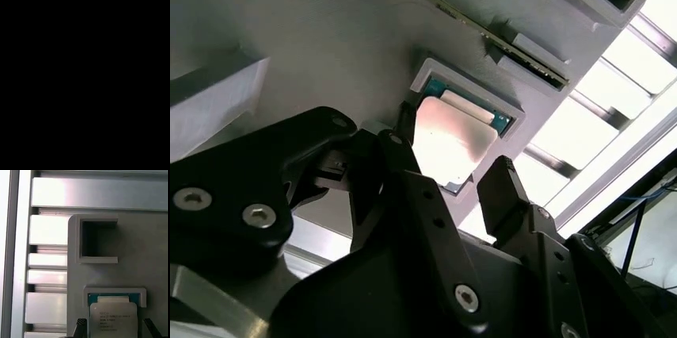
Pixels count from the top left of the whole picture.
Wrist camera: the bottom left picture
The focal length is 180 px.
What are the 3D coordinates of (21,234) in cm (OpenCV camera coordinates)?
(-6.4, -2.0, 19.6)

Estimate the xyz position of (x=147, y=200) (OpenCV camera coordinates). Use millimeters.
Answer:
(66, -55, 180)

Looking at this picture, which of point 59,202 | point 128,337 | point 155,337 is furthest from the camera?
point 59,202

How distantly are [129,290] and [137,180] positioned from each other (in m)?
0.112

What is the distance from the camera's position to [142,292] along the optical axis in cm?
16.3

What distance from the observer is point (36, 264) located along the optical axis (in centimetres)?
19.5

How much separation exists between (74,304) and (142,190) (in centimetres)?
13.4

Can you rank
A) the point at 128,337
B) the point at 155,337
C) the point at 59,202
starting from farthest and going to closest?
the point at 59,202 → the point at 128,337 → the point at 155,337

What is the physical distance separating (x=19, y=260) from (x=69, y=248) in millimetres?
54

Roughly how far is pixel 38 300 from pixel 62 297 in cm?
2.5

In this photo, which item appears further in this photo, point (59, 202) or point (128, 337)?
point (59, 202)

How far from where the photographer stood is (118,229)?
17.8 cm

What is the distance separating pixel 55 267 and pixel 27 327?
0.068m

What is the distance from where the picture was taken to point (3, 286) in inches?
7.79

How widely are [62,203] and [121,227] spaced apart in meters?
0.066

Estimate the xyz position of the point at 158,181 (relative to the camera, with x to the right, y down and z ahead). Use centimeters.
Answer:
(7.7, -7.5, 17.9)

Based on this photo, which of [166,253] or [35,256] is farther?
[35,256]

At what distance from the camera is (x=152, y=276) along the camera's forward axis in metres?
0.173

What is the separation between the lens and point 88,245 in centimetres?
16.6

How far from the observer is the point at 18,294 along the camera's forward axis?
197 millimetres

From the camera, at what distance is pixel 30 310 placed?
0.640ft

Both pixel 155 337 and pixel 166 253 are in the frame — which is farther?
pixel 166 253

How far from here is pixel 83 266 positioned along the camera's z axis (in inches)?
7.15
